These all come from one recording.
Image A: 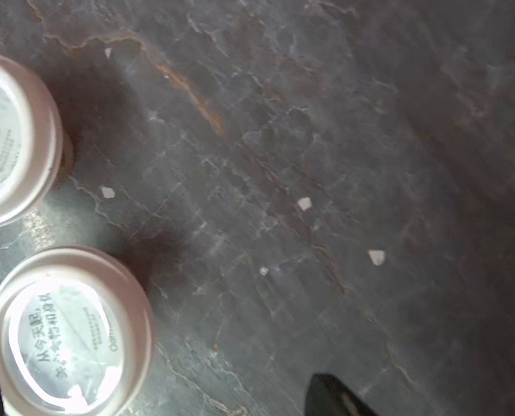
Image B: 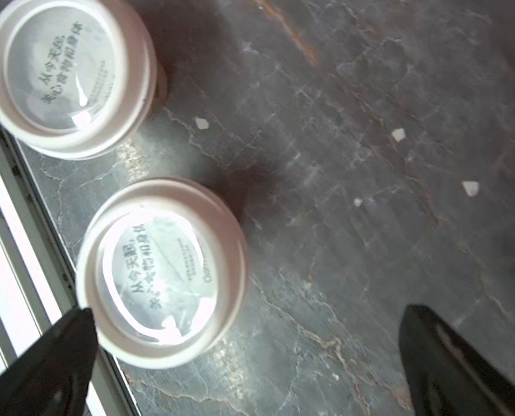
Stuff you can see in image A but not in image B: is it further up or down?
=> Up
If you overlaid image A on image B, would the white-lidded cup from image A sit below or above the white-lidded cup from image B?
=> Below
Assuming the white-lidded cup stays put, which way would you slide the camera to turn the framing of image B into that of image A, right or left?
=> Right
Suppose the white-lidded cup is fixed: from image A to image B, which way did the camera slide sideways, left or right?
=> Left
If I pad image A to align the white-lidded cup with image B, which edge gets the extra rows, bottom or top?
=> Bottom
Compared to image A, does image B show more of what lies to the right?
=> No
